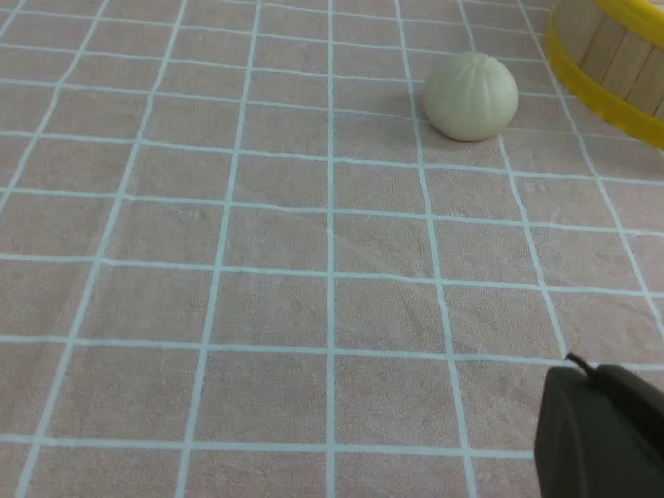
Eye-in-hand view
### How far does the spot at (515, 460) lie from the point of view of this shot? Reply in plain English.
That's 22.1 centimetres.

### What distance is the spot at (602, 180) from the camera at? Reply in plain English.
The spot at (602, 180) sits about 33.7 centimetres away.

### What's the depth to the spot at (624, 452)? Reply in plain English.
The camera is 8.7 centimetres from the spot at (624, 452).

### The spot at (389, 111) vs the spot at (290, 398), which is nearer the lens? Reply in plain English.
The spot at (290, 398), by the look of it.

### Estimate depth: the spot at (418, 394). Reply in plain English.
Roughly 23.5 centimetres.

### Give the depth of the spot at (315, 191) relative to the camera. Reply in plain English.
Around 30.6 centimetres.

